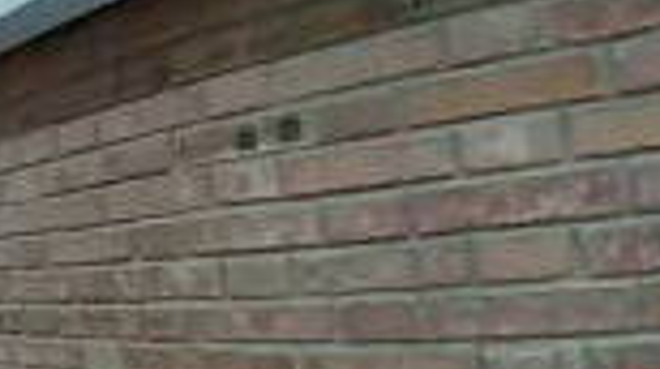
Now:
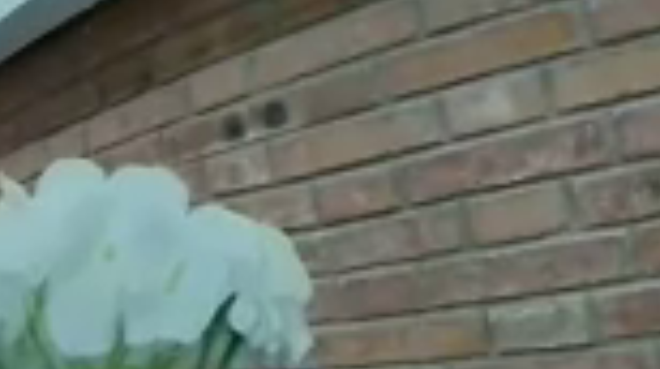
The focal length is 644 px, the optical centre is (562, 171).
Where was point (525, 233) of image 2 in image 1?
[529, 275]
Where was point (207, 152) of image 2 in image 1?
[218, 159]
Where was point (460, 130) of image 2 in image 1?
[473, 165]
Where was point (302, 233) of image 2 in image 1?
[304, 251]
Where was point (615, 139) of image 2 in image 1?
[628, 189]
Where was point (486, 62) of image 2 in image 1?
[506, 99]
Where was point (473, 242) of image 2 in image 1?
[477, 278]
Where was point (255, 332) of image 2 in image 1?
moved
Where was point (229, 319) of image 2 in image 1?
moved
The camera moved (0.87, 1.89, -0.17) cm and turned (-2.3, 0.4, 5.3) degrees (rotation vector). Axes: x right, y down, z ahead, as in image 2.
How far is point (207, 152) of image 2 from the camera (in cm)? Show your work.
Same point in image 1: (218, 159)
Lens distortion: too large to triangulate
Depth ≈ 78.4 cm
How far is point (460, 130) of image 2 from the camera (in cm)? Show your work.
Same point in image 1: (473, 165)
Lens distortion: small
With the camera's turn undone = (473, 165) rotated by (2.3, -0.4, -5.3) degrees = (467, 148)
Shift in y = 148 − 130 = 18 px
Pixels from centre = 148 − 171 = -23 px
Depth = (focal length × move down − pixels from centre × move ahead) ÷ shift = (644 × 1.89 − (-23) × (-0.17)) ÷ 18 = (1217.16 − 3.91) ÷ 18 = 1213.25 ÷ 18 = 67.4 cm
